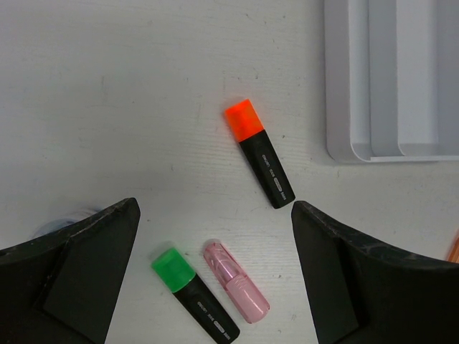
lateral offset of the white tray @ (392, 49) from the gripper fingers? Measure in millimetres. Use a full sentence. The side-to-side move that centers the gripper on the white tray @ (392, 49) is 160 mm right.
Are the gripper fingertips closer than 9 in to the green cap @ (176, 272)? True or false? True
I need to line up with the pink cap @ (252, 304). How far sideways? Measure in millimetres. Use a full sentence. The side-to-side move that centers the gripper on the pink cap @ (252, 304) is 32 mm right.
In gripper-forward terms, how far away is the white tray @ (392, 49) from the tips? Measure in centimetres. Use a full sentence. The axial distance from the jaws to the white tray @ (392, 49) is 17.2 cm.
